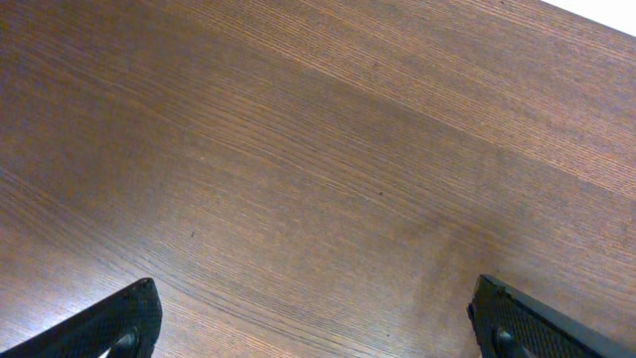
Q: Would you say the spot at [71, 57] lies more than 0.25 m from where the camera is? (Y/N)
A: Y.
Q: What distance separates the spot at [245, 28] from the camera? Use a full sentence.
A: Along the camera's viewing axis, the spot at [245, 28] is 0.336 m out.
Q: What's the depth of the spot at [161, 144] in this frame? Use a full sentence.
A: The spot at [161, 144] is at a depth of 0.340 m.
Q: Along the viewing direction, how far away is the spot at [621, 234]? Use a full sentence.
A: Along the camera's viewing axis, the spot at [621, 234] is 0.328 m out.
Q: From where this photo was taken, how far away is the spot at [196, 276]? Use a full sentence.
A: The camera is separated from the spot at [196, 276] by 0.341 m.
